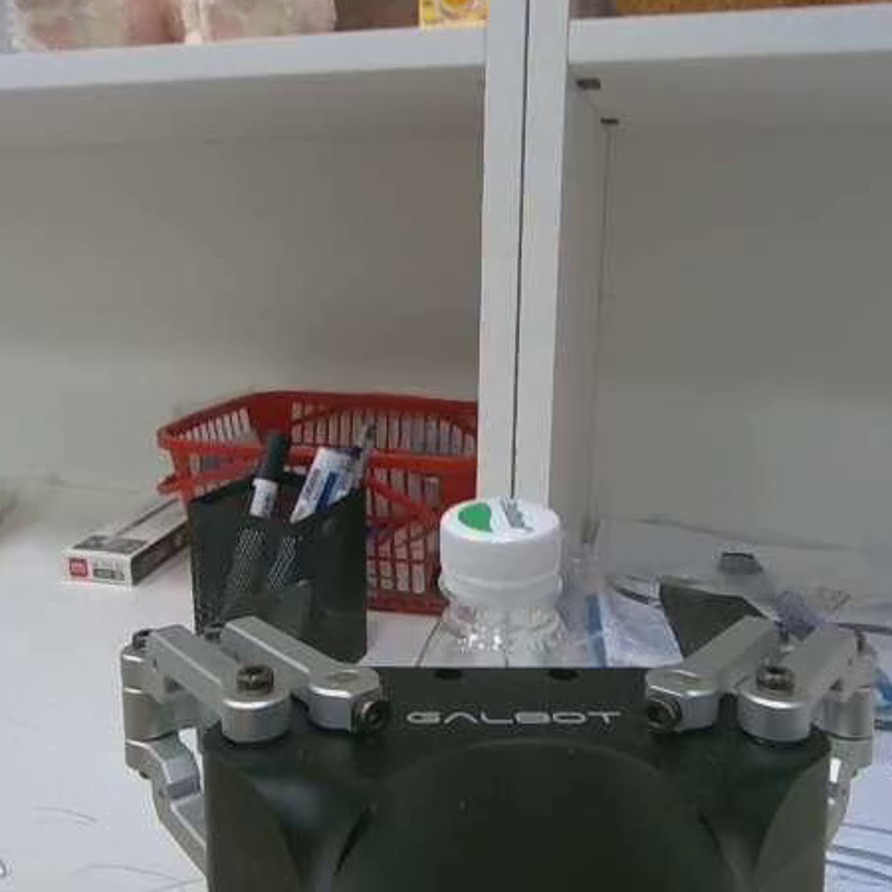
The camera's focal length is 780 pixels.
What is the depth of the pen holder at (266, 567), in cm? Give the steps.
Physical span ≈ 9.6 cm
Edges: (193, 567), (365, 567)
Span in pixels = 365 − 193 = 172 px
Distance from the camera = focal length × physical span / span in pixels = 780 × 9.6 / 172 = 43.5 cm
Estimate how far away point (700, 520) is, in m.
0.62
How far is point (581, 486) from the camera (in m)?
0.57
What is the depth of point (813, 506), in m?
0.59
